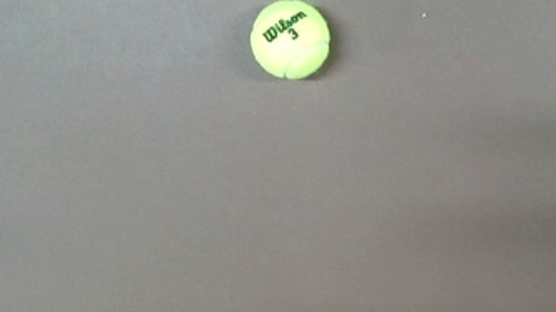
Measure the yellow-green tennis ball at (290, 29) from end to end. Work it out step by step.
Physical size ≈ 6.6 cm
Edges: (290, 0), (290, 79)
Size in the image = 79 − 0 = 79 px
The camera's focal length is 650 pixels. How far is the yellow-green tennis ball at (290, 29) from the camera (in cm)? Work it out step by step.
Depth = focal length × physical size ÷ size in the image = 650 × 6.6 ÷ 79 = 54.3 cm
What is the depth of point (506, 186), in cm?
62.9
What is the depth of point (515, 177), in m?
0.627
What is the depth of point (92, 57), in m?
0.608
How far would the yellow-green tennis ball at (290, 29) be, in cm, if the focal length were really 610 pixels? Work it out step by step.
Depth = focal length × physical size ÷ size in the image = 610 × 6.6 ÷ 79 = 51.0 cm
